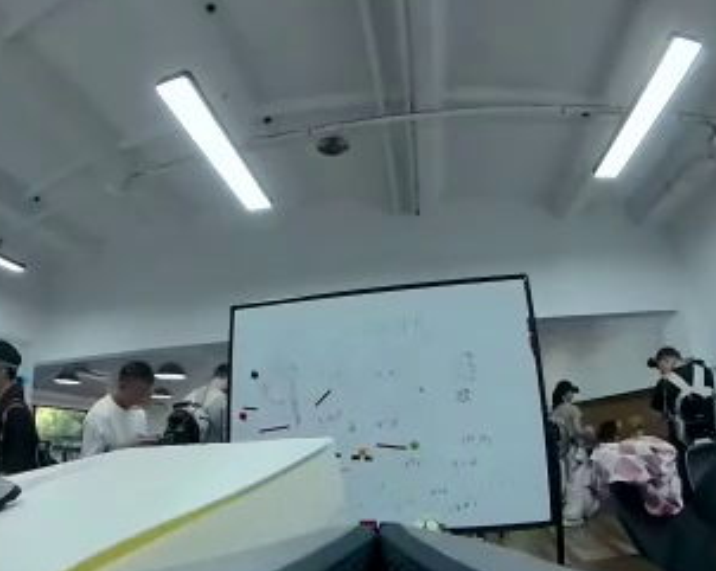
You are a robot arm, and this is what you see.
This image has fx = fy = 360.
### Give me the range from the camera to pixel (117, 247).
444.3 cm.

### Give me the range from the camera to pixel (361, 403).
124.9 cm.

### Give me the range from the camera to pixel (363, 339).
134.2 cm.

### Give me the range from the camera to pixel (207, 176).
368.7 cm.

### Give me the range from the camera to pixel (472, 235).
371.1 cm.

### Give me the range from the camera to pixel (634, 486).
83.6 cm.

